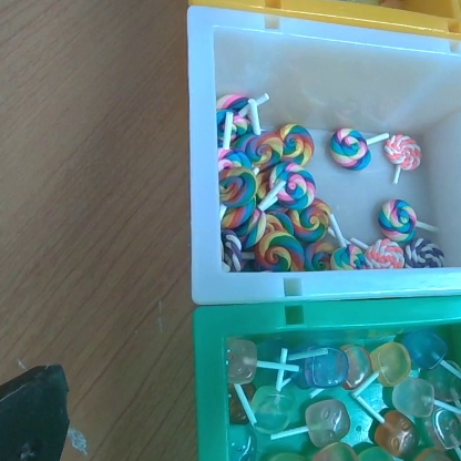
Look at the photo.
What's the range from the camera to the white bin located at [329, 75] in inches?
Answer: 8.4 inches
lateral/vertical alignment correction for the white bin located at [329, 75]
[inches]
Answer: Right 1.2 inches / up 2.1 inches
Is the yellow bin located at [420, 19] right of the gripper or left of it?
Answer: Right
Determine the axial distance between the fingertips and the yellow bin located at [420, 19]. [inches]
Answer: 6.0 inches
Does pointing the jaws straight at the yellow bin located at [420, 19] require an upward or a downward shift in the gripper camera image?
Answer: Up
